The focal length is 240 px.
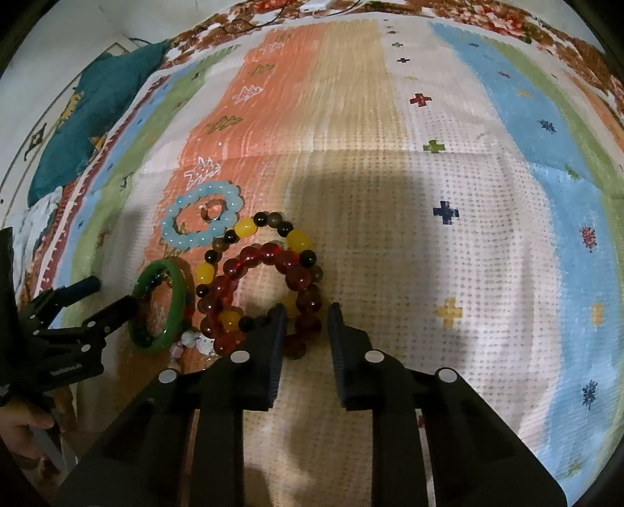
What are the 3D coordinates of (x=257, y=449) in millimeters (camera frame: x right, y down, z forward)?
(-29, 107, 99)

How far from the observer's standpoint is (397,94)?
6.83 inches

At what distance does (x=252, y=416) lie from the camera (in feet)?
0.352

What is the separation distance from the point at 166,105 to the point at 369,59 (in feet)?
1.115

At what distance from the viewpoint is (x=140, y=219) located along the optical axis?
19.2cm

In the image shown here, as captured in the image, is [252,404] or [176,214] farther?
[176,214]

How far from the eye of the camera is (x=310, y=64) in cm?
23.2

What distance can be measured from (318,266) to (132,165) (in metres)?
0.303

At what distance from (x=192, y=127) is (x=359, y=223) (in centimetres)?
23.5

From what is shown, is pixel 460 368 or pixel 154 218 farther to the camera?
pixel 154 218

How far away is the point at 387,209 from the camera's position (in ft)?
0.442

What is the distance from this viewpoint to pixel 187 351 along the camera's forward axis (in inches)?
5.13

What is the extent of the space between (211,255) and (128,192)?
18.6 centimetres

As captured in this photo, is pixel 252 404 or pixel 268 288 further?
pixel 268 288

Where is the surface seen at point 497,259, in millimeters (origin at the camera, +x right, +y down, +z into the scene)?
(105, 2, 105)

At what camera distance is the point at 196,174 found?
192 mm

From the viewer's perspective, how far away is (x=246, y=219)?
5.99 inches

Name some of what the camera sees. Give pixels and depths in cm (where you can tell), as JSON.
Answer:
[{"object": "green bangle", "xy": [160, 307]}, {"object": "pale blue bead bracelet", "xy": [203, 220]}, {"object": "teal cushion", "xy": [90, 116]}, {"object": "dark red bead bracelet", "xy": [265, 296]}, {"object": "striped patterned cloth", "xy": [429, 194], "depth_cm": 13.1}]
